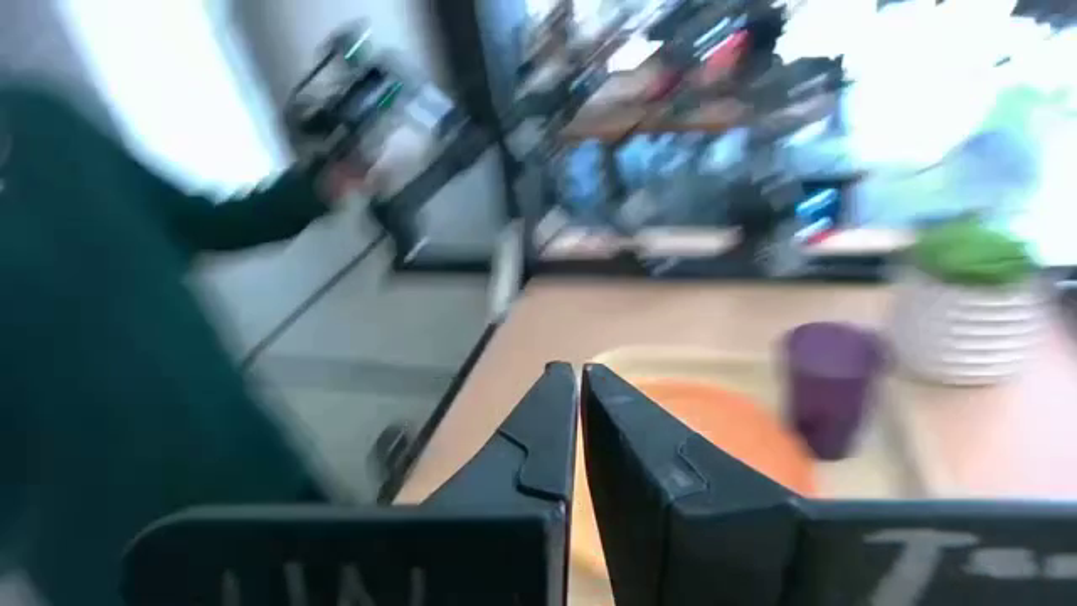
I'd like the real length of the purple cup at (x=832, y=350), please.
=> Approx. 13.5 centimeters.
